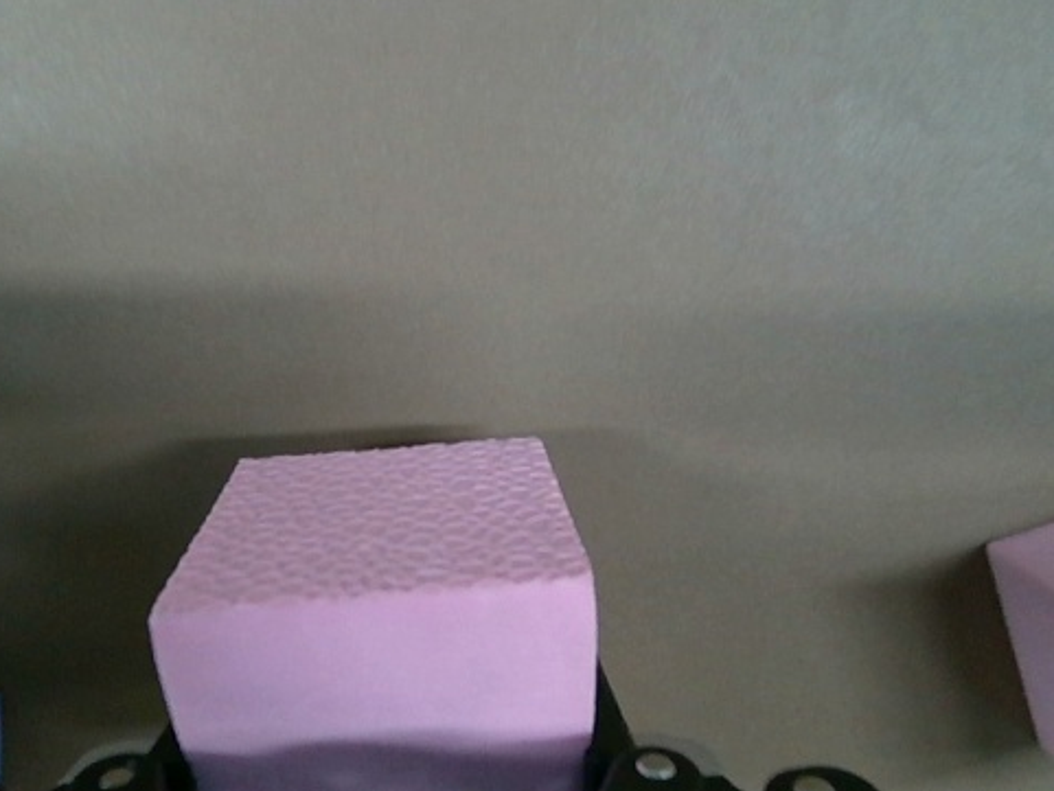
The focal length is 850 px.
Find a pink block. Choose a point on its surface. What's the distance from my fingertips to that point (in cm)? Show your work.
Where the fingertips would meet: at (409, 680), depth ~ 16.4 cm
Pink block: at (375, 618), depth ~ 10.7 cm
Ahead = object depth - fingertip depth = 10.7 - 16.4 = -5.7 cm
Right of the fingertips ~ -0.1 cm
Down from the fingertips ~ -2.9 cm
Distance = sqrt(ahead**2 + right**2 + down**2) = sqrt((-5.7)**2 + (-0.1)**2 + (-2.9)**2) = 6.4 cm
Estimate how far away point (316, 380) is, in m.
0.200
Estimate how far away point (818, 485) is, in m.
0.203
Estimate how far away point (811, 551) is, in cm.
20.6
